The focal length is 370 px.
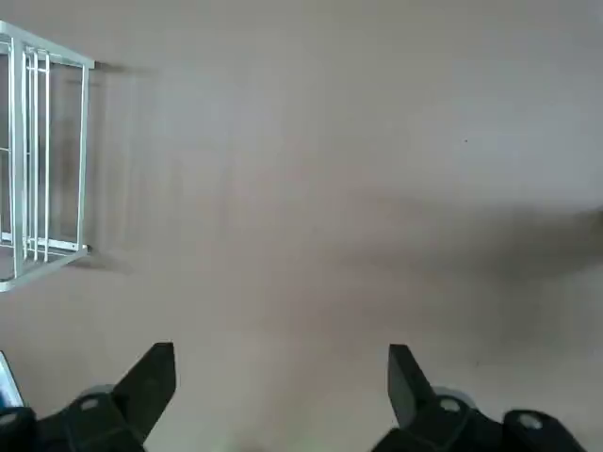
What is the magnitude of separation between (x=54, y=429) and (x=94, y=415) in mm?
13

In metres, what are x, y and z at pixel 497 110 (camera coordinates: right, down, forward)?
(0.303, -0.189, 0.567)

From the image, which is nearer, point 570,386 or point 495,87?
point 495,87

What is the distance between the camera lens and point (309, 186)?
596 mm

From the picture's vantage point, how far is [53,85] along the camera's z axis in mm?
568

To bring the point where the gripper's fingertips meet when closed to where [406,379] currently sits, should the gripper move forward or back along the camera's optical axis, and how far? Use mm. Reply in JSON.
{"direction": "back", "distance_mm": 44}

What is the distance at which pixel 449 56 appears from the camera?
0.552 m

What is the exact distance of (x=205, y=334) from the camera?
25.77 inches

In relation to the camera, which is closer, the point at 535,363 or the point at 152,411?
the point at 152,411

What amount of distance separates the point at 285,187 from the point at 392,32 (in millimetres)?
285

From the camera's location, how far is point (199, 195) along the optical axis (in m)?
0.602

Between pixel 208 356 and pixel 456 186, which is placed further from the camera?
pixel 208 356

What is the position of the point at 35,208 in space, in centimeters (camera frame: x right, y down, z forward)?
(-43.1, -3.6, 58.3)

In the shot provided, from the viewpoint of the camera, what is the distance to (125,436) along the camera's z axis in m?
0.078

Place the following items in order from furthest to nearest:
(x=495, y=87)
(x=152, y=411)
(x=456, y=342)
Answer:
(x=456, y=342) → (x=495, y=87) → (x=152, y=411)

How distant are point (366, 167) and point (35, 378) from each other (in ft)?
2.358

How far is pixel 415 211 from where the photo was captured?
602mm

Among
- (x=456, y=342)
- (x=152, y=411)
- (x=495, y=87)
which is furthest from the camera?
(x=456, y=342)

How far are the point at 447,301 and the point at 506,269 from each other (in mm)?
113

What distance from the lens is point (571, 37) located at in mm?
543

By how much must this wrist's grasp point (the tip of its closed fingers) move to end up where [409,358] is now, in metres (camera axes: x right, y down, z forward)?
(0.045, -0.007, -0.031)

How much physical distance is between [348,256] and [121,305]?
410 millimetres

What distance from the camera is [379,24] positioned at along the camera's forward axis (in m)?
0.544

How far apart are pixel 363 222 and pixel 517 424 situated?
52.5cm

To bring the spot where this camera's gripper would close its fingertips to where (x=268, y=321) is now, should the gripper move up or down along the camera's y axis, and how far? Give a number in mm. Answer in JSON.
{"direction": "down", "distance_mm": 109}

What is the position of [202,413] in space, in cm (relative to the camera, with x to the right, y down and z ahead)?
(-19.2, 34.7, 68.9)

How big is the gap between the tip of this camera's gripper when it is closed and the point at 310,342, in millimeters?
520
